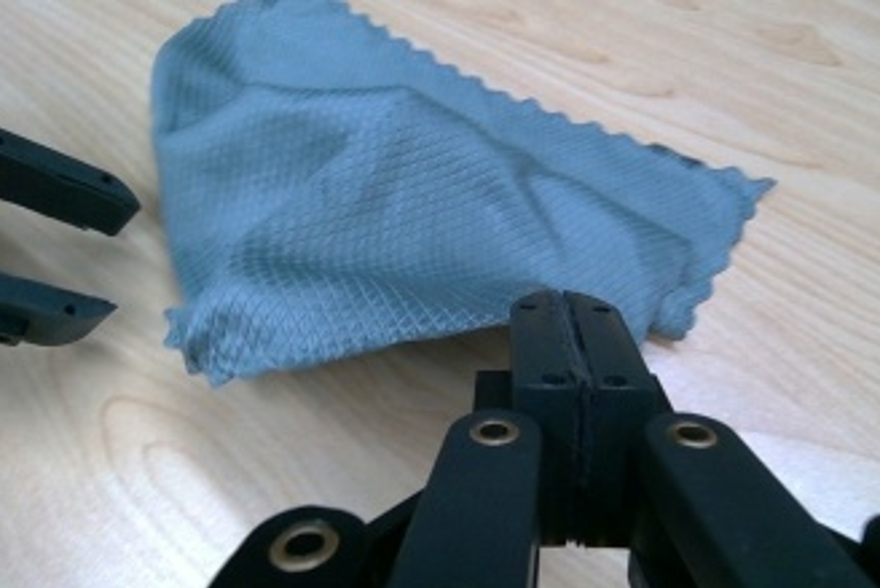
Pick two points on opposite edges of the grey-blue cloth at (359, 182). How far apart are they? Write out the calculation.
Physical span ≈ 18.9 cm
Endpoints: (163, 196), (687, 161)
Apparent span = sqrt((687 - 163)^2 + (196 - 161)^2) = 525 px
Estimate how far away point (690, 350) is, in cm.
18.3
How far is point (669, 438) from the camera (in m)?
0.072
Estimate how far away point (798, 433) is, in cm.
17.0
